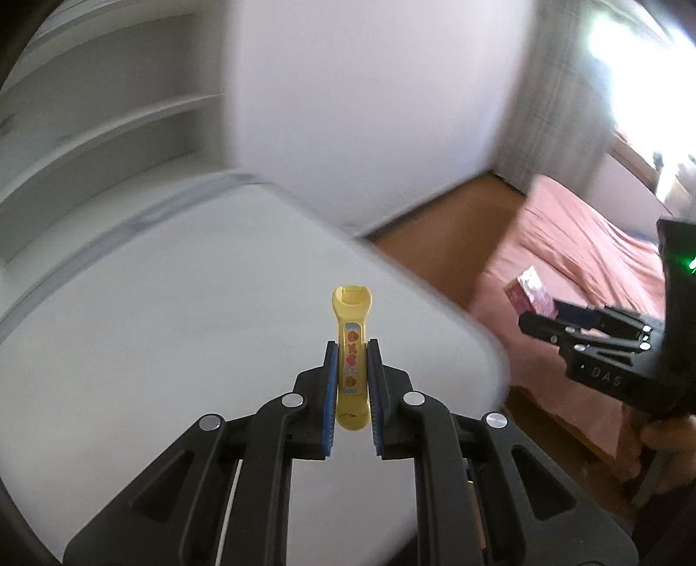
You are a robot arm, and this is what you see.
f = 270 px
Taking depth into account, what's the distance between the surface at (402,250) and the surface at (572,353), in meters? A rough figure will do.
1.23 meters
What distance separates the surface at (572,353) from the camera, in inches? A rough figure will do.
4 inches
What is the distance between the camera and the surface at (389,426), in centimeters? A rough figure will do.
7 centimeters
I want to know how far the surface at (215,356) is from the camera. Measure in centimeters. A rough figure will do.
17 centimeters
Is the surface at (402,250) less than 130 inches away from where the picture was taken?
yes
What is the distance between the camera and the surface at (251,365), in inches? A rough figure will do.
7 inches
